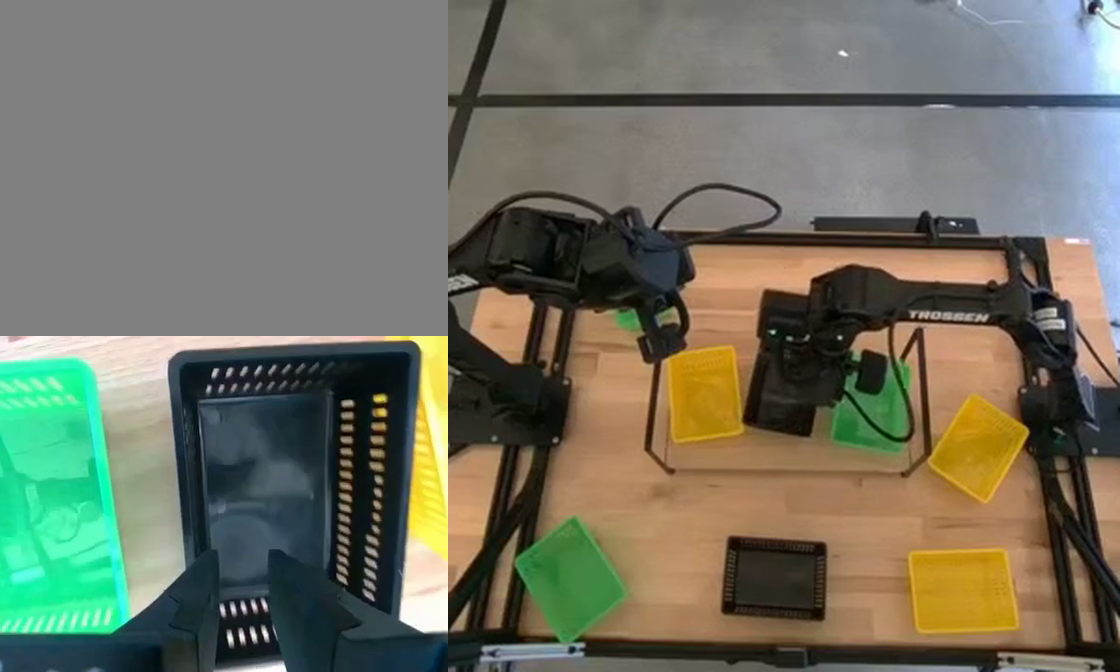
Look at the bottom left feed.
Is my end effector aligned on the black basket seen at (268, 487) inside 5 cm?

Yes

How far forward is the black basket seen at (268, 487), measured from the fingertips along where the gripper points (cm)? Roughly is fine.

11 cm

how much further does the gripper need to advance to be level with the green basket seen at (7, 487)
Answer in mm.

100 mm

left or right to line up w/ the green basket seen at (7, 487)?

Left

